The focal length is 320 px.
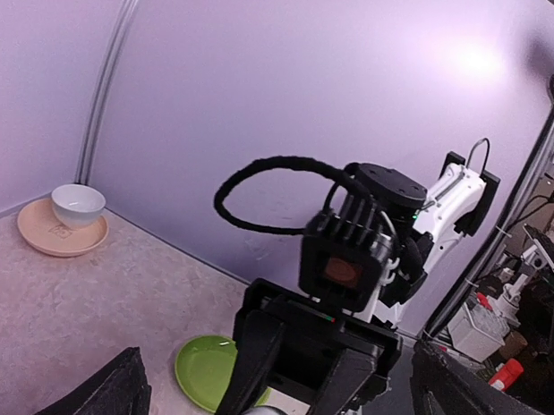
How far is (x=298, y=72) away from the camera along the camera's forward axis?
2.011 feet

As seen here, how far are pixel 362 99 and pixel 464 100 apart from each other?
22.5 centimetres

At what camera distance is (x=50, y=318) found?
372mm

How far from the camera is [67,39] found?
500 millimetres

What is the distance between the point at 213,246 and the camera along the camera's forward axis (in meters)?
0.768

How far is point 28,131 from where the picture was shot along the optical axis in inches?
20.27

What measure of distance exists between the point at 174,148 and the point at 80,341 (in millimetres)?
479

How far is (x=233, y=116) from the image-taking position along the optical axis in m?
0.665

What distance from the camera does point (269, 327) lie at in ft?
0.516

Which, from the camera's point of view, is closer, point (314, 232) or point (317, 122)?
point (314, 232)

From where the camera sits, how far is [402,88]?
58.2cm

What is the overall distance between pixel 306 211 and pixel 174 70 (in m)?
0.444

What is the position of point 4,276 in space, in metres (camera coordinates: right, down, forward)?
(-0.455, 0.115, 0.380)

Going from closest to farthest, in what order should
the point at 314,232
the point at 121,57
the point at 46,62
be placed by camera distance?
the point at 314,232, the point at 46,62, the point at 121,57

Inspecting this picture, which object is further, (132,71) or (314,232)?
(132,71)

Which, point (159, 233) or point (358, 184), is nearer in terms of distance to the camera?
point (358, 184)

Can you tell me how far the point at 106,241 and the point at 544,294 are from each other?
4.505 m

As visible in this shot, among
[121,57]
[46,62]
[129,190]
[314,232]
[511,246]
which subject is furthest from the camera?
[129,190]

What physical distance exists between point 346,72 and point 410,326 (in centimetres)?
63.5

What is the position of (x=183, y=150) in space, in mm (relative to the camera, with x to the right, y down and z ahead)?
(-217, -133, 710)

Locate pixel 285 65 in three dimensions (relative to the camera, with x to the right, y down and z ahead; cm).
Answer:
(1.9, -29.4, 61.3)

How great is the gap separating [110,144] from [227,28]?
42.1cm

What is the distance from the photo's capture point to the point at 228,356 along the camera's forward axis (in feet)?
1.536
